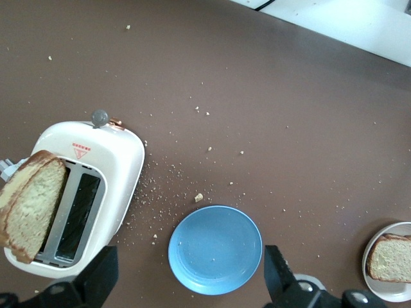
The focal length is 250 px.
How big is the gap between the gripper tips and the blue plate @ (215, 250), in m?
Approximately 0.395 meters.

